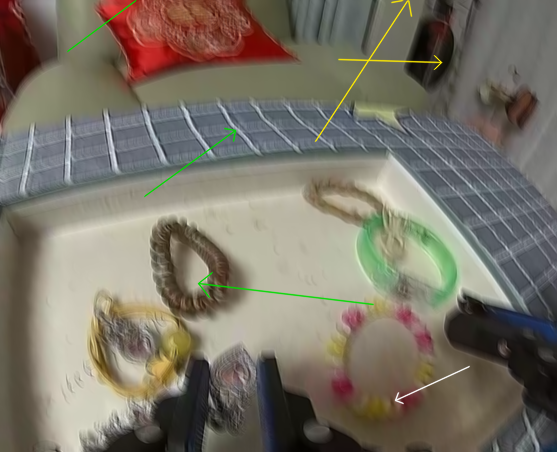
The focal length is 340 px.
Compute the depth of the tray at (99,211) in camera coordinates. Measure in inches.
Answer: About 7.5 in
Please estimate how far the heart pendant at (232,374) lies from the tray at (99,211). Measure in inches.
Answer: About 5.3 in
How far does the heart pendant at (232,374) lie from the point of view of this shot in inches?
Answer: About 4.8 in
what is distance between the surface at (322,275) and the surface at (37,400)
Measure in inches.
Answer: About 6.6 in
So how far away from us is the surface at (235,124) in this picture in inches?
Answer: About 12.8 in
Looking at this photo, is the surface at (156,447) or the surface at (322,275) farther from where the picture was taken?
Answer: The surface at (322,275)
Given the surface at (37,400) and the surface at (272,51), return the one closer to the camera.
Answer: The surface at (37,400)
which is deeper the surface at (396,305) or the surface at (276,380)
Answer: The surface at (396,305)
